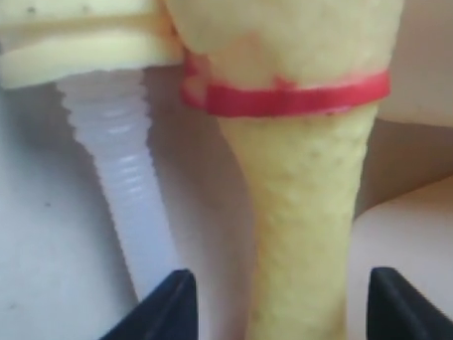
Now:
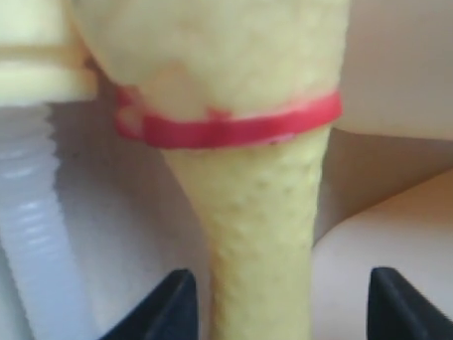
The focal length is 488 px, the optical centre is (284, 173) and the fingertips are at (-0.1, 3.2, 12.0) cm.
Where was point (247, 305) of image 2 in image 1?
[291, 270]
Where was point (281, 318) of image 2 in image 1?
[322, 284]
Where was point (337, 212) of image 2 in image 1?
[370, 197]
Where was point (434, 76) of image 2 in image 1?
out of view
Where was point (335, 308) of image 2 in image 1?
[363, 286]
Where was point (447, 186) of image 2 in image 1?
out of view
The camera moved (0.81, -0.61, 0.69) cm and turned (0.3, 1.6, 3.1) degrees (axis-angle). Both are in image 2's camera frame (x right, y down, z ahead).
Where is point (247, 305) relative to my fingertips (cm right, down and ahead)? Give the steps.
In image 1: (291, 270)
Lens distortion: small
Without the rotation = (291, 270) rotated by (-0.3, -1.6, -3.1) degrees = (283, 272)
Disparity in x = 283 - 247 = 36 px
Pixels from centre = 283 - 284 = -1 px
Depth = (focal length · move right - pixels from centre · move ahead) / disparity = (488 · 0.81 - (-1) · 0.69) / 36 = (395.28 - (-0.69)) / 36 = 395.97 / 36 = 11.0 cm
Right of the camera = (x - centre x) · depth / focal length = (247 - 284) · 11.0 / 488 = -0.8 cm
Down from the camera = (y - centre y) · depth / focal length = (305 - 173) · 11.0 / 488 = 3.0 cm
Offset = (right, down, depth) - fingertips = (-0.8, 3.0, 11.0) - (-0.1, 3.2, 12.0) = (-0.7, -0.2, -1.0) cm
Would closing now pinch that exact spot? yes
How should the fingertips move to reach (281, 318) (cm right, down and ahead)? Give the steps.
In image 1: (322, 284)
Lens distortion: small
Without the rotation = (322, 284) rotated by (-0.3, -1.6, -3.1) degrees = (314, 285)
Disparity in x = 314 - 281 = 33 px
Pixels from centre = 314 - 284 = 30 px
Depth = (focal length · move right - pixels from centre · move ahead) / disparity = (488 · 0.81 - 30 · 0.69) / 33 = (395.28 - 20.7) / 33 = 374.58 / 33 = 11.4 cm
Right of the camera = (x - centre x) · depth / focal length = (281 - 284) · 11.4 / 488 = -0.1 cm
Down from the camera = (y - centre y) · depth / focal length = (318 - 173) · 11.4 / 488 = 3.4 cm
Offset = (right, down, depth) - fingertips = (-0.1, 3.4, 11.4) - (-0.1, 3.2, 12.0) = (0.0, 0.2, -0.6) cm
Would closing now pinch that exact spot? yes
